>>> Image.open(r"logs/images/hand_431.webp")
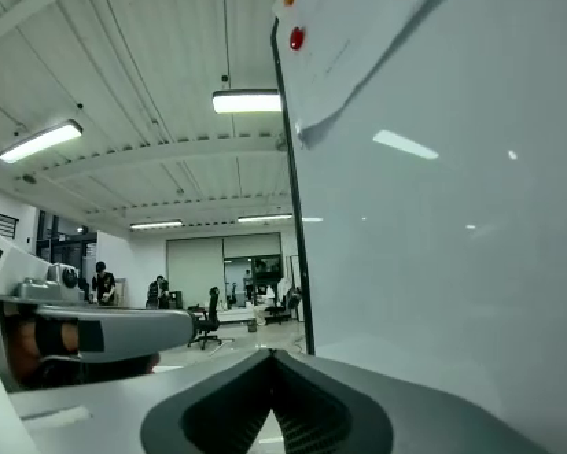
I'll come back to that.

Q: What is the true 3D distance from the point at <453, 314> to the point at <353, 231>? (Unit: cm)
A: 8.7cm
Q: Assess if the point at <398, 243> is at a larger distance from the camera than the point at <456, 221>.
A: yes
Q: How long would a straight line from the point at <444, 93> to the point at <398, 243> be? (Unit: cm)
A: 7.6cm
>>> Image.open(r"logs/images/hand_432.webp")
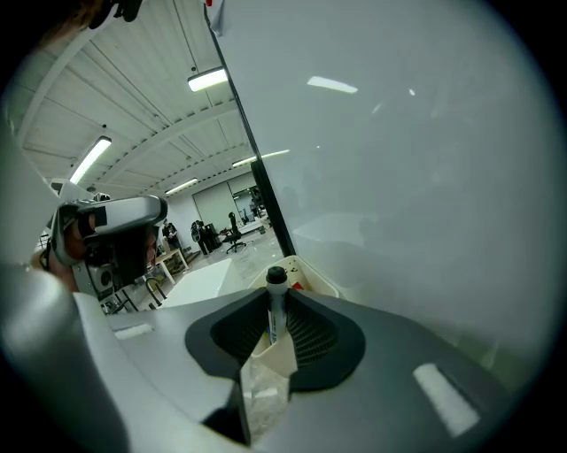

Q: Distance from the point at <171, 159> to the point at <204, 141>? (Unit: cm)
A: 95.2cm
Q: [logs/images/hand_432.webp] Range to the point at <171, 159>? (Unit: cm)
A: 248.7cm
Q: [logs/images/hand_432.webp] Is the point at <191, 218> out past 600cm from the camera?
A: no
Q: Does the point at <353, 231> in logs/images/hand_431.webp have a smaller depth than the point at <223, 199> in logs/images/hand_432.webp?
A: yes
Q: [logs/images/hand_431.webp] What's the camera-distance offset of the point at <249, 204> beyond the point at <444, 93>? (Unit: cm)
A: 378.4cm
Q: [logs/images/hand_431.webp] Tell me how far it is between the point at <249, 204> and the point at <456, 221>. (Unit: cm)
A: 387.1cm
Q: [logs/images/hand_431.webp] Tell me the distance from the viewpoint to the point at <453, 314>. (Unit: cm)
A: 6.9cm
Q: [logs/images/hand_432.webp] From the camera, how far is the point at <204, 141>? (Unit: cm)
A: 249.9cm
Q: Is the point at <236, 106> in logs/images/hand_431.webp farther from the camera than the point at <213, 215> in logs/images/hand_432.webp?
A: no
